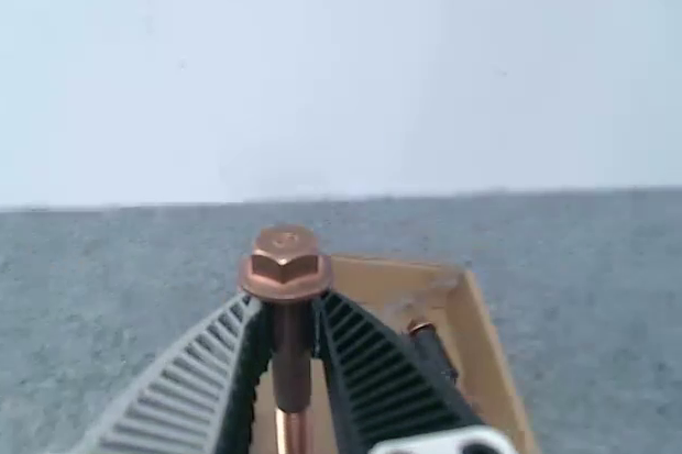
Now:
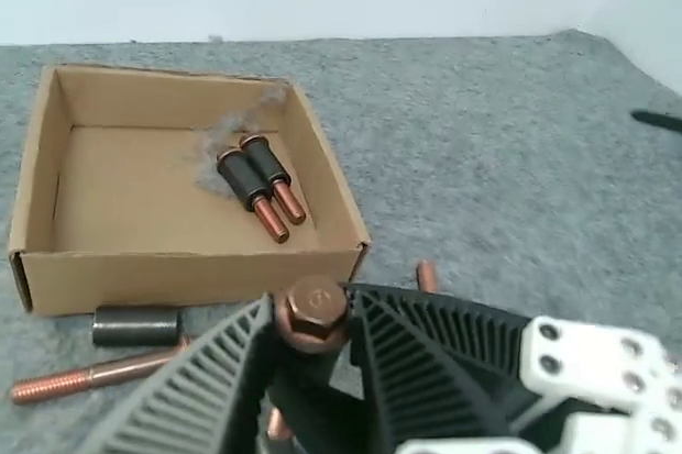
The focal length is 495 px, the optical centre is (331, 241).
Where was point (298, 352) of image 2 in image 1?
moved
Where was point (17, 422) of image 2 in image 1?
out of view
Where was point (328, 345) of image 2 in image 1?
moved
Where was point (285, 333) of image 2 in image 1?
moved
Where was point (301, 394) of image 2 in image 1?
moved
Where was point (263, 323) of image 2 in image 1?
on the gripper
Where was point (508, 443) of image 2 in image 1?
on the gripper
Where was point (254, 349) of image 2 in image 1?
on the gripper
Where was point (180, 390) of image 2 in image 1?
on the gripper
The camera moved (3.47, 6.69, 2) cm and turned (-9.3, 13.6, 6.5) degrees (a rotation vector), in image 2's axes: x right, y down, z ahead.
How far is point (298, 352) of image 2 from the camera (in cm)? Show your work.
In image 1: it moved, so can't triangulate
Depth by eye ≈ 12.3 cm
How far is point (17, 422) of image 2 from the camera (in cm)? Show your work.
In image 1: out of view, so can't triangulate
Depth by eye ≈ 20.2 cm
